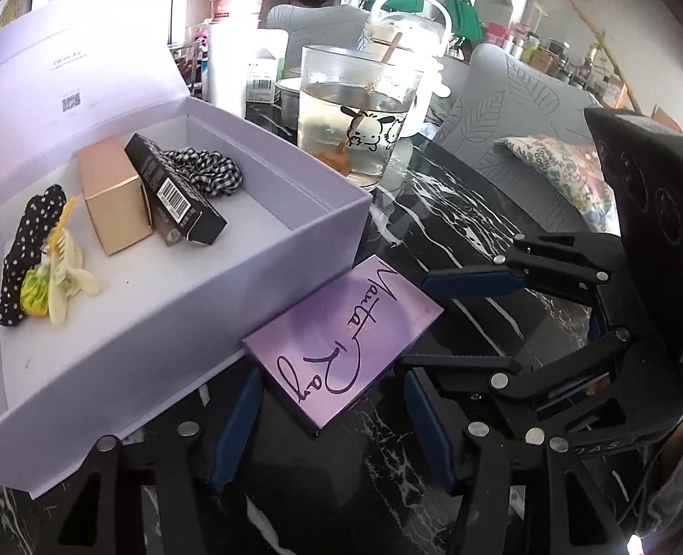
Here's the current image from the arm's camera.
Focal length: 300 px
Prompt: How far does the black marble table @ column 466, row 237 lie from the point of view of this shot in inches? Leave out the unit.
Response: 8.8

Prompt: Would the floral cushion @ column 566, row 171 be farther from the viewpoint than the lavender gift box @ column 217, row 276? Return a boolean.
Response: true

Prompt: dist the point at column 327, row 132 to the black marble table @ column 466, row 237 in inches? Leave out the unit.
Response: 5.3

